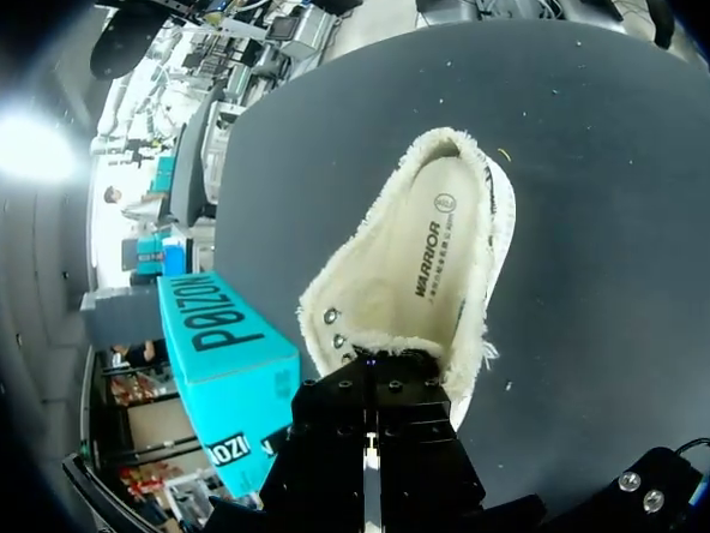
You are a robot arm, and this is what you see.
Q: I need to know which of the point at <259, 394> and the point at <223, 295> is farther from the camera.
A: The point at <223, 295>
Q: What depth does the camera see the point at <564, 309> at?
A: 12.0cm
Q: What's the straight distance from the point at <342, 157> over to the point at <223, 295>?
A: 34.4cm
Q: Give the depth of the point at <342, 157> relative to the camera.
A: 25.0cm
